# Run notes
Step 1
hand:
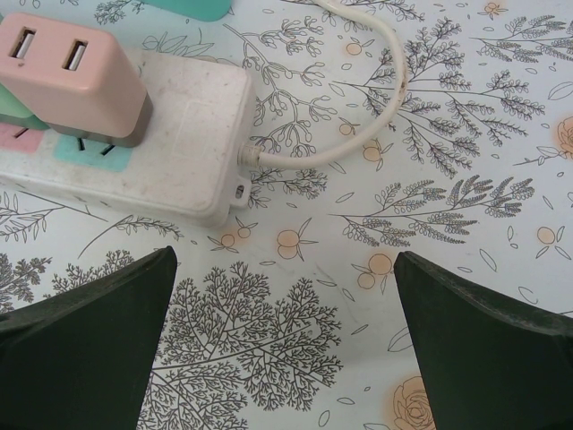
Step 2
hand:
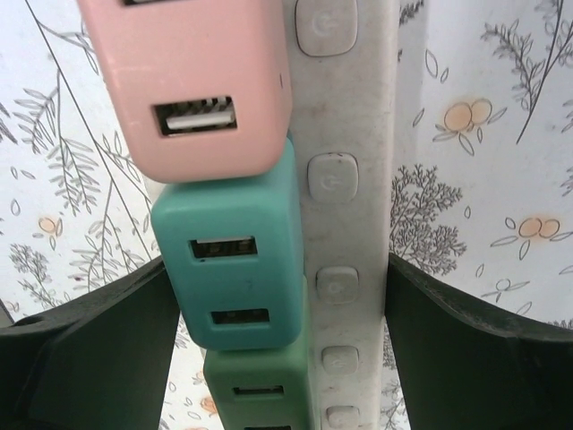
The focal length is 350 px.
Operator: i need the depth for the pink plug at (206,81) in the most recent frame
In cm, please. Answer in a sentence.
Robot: The pink plug at (206,81) in the most recent frame sits 5.9cm from the camera.
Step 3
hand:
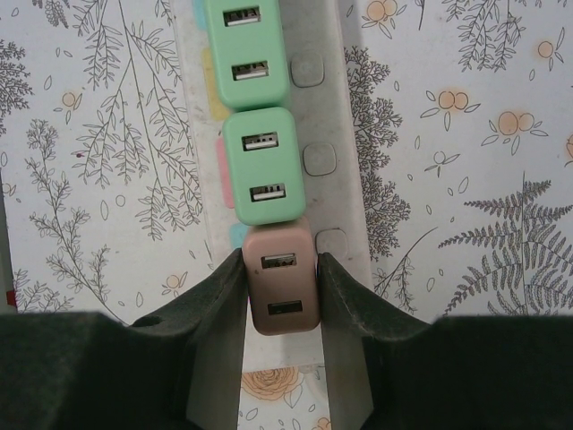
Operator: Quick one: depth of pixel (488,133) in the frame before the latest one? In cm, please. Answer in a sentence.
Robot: The picture puts pixel (488,133) in the frame before the latest one at a depth of 12.8cm.
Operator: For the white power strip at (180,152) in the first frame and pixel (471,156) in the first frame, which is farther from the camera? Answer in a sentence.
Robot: Between the white power strip at (180,152) in the first frame and pixel (471,156) in the first frame, the one lying at greater depth is pixel (471,156) in the first frame.
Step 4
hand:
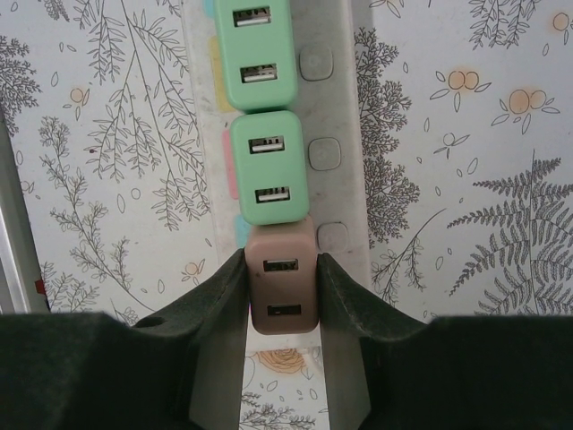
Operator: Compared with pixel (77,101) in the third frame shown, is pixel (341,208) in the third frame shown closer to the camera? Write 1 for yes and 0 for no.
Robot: 1
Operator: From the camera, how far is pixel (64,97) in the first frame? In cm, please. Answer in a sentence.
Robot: Pixel (64,97) in the first frame appears at a camera distance of 12.1cm.
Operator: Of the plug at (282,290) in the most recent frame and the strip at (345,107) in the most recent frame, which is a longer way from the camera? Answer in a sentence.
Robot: Between the plug at (282,290) in the most recent frame and the strip at (345,107) in the most recent frame, the object deeper in the scene is the strip.
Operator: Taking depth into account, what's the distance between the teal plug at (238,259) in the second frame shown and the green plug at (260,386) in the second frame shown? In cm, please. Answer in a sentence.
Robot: The Euclidean distance from the teal plug at (238,259) in the second frame shown to the green plug at (260,386) in the second frame shown measures 4.2cm.
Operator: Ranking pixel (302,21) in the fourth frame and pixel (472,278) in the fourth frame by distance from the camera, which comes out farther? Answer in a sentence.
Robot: Comparing how far pixel (302,21) in the fourth frame and pixel (472,278) in the fourth frame are from the camera, the farther is pixel (472,278) in the fourth frame.
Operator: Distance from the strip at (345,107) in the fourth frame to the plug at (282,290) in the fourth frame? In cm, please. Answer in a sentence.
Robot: Measured point to point, the plug at (282,290) in the fourth frame and the strip at (345,107) in the fourth frame are 8.9cm apart.
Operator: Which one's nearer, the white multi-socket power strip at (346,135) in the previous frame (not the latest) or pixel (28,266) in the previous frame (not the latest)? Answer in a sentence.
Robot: Looking at the white multi-socket power strip at (346,135) in the previous frame (not the latest) and pixel (28,266) in the previous frame (not the latest), what sits nearer the lens is the white multi-socket power strip at (346,135) in the previous frame (not the latest).
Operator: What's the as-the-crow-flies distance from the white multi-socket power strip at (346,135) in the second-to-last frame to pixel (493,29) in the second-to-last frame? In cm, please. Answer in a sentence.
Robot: The vector from the white multi-socket power strip at (346,135) in the second-to-last frame to pixel (493,29) in the second-to-last frame has a length of 10.8cm.
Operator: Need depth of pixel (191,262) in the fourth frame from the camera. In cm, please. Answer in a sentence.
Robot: The distance from the camera to pixel (191,262) in the fourth frame is 21.5cm.
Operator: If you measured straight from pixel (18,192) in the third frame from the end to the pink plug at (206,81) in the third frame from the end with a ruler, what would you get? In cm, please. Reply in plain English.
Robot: Straight-line distance, pixel (18,192) in the third frame from the end to the pink plug at (206,81) in the third frame from the end: 13.7cm.
